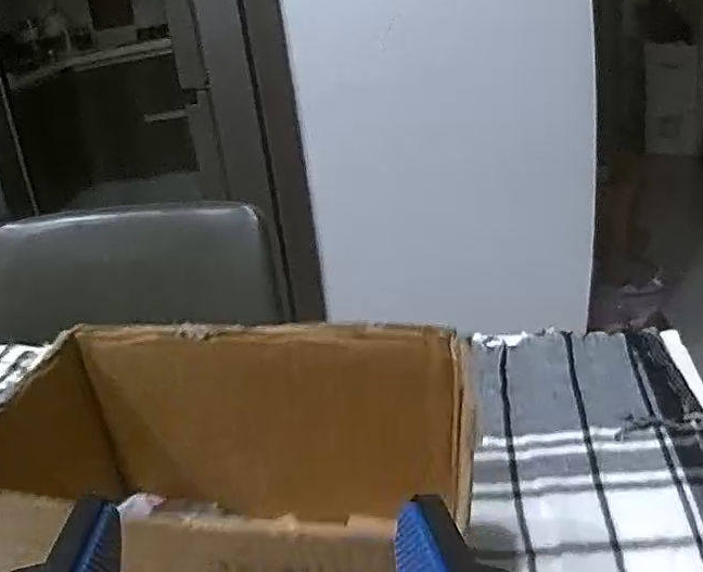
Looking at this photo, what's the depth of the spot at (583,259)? About 138 centimeters from the camera.
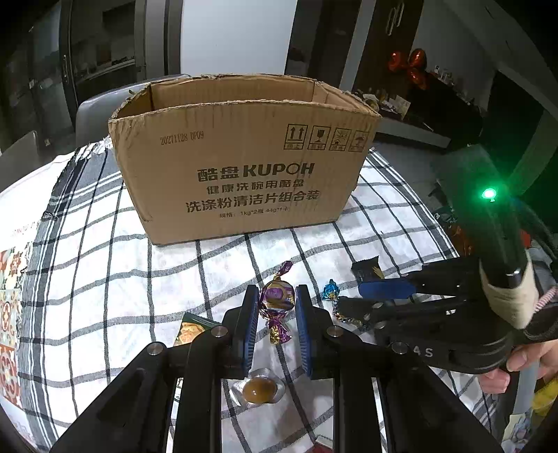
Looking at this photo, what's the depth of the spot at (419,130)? About 201 centimeters from the camera.
